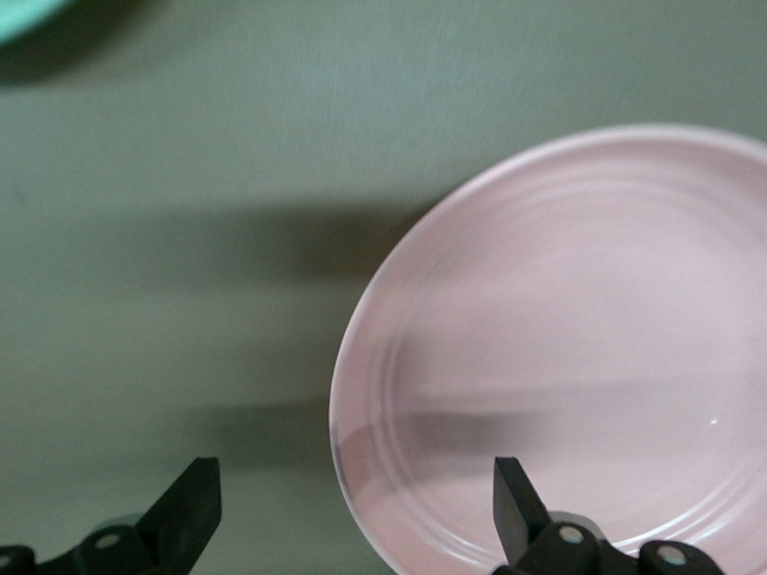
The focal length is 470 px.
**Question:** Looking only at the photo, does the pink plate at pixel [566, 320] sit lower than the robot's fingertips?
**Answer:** no

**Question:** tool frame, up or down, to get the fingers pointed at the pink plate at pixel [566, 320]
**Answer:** up

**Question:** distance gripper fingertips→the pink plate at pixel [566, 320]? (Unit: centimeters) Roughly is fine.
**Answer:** around 9 centimeters

